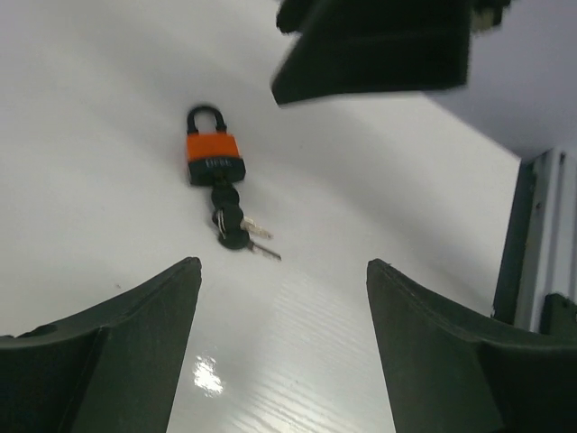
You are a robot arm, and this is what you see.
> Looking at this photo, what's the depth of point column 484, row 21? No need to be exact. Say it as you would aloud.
one hundred thirty-seven millimetres
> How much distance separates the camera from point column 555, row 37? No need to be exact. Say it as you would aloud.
three hundred seventy-six millimetres
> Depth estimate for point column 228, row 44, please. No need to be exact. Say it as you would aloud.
three hundred seventy millimetres
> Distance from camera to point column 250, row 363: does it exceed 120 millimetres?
yep
